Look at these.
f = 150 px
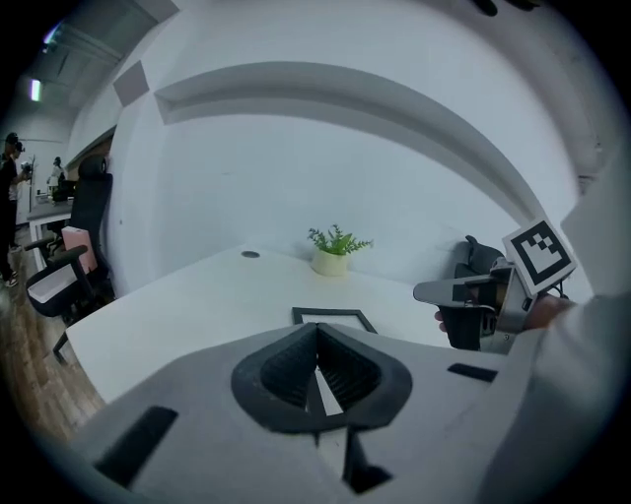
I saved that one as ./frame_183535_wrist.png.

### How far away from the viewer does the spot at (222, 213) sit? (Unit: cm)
58.7

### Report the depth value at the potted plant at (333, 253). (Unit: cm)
51.9

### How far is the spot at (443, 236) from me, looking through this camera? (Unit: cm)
56.0

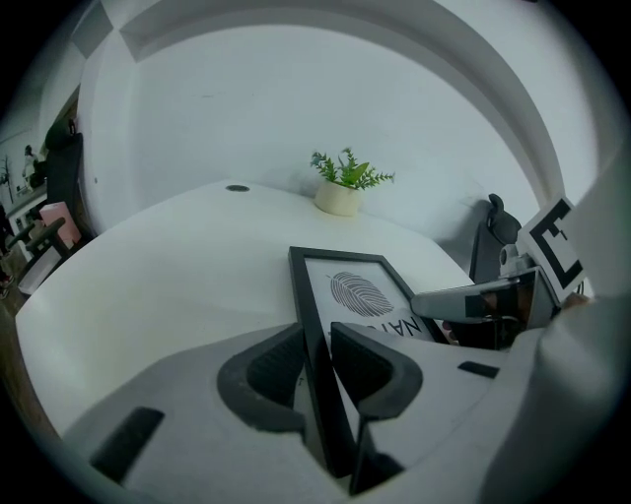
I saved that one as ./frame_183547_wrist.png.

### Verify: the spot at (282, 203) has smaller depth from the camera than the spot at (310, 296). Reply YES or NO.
NO.

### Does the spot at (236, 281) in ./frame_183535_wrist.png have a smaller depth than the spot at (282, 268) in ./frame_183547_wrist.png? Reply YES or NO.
NO.

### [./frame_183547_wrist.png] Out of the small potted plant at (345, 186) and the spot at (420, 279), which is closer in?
spot at (420, 279)

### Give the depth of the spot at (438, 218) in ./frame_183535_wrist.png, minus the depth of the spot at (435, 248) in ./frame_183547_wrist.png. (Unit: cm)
11.4

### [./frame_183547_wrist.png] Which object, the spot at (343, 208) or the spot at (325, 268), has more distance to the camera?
spot at (343, 208)

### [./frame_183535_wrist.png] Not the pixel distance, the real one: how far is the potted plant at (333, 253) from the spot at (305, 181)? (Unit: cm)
29.9

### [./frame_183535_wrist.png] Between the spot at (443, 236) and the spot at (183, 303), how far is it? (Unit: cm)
92.0

